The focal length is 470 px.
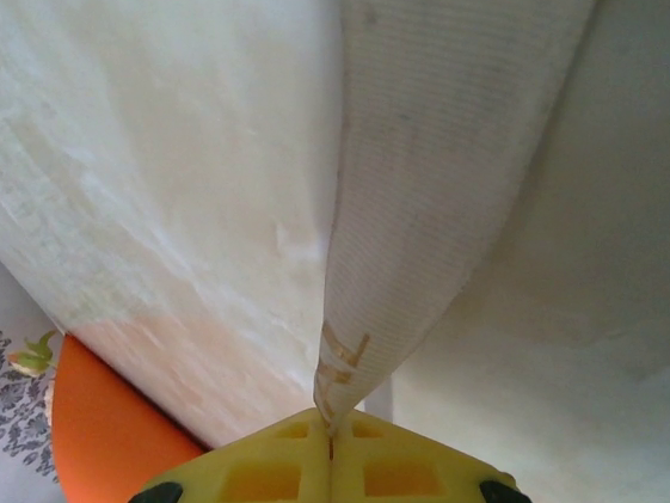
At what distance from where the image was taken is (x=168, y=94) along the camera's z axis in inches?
3.35

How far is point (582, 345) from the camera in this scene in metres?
0.068

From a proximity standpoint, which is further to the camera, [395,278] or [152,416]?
[152,416]

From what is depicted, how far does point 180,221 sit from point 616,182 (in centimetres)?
9.7

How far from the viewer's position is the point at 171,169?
4.05 inches

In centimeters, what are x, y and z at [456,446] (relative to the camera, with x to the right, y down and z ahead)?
(2.9, 4.7, 11.2)

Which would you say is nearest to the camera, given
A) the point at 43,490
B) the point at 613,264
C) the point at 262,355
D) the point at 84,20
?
the point at 613,264

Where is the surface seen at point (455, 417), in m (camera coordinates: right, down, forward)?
(0.026, 0.037, 0.103)

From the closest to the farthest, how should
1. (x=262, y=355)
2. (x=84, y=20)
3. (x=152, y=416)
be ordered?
(x=84, y=20) → (x=262, y=355) → (x=152, y=416)

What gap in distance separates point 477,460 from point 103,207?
0.419 ft

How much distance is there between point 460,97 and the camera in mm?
54

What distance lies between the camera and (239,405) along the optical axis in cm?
21.3

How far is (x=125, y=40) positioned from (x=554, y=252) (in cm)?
7.8

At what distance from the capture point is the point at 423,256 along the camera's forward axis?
2.79 inches

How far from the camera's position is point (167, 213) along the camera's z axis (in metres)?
0.119

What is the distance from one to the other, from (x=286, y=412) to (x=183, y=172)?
0.359ft

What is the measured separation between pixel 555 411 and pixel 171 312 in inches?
5.45

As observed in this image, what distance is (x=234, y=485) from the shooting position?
0.069 m

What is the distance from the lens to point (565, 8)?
0.043m

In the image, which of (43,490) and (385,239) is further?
(43,490)

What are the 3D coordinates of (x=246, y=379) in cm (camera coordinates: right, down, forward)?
(-3.4, 4.9, 17.8)

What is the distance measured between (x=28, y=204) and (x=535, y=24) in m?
0.213
